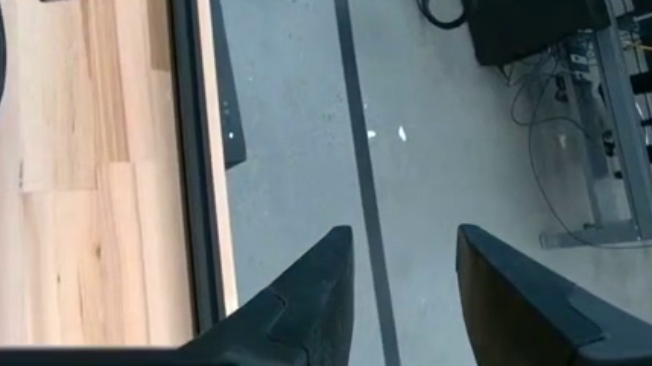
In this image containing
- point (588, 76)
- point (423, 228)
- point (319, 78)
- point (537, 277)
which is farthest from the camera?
point (588, 76)

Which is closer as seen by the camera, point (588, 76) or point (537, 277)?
point (537, 277)

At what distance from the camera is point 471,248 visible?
0.092m

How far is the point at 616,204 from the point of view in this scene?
8.686ft

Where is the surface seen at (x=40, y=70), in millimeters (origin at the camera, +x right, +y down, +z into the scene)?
(-201, -80, 359)

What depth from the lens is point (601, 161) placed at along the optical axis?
2620mm

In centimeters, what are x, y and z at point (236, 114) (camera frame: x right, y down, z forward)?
(-15.5, -12.1, 87.4)

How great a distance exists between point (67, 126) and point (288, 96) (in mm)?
1244

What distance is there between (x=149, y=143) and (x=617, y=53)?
2.380 m

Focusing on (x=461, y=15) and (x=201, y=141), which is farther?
(x=461, y=15)

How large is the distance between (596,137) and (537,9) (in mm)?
913

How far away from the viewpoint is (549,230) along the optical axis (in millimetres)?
2530

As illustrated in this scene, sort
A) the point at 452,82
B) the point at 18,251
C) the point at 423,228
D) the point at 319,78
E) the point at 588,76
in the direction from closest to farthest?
the point at 18,251, the point at 319,78, the point at 423,228, the point at 452,82, the point at 588,76

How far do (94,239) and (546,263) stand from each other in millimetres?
2416

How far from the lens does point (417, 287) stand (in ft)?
6.003

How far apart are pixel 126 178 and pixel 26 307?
0.107 metres

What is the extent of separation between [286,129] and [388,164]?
46.2 cm

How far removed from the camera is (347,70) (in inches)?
70.07

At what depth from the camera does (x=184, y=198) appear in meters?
0.412

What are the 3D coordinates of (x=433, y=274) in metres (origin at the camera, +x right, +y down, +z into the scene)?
(0.422, 0.353, 1.902)

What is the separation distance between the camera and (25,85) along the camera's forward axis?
35.1 centimetres

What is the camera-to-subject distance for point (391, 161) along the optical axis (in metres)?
1.846

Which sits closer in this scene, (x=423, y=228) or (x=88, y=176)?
(x=88, y=176)
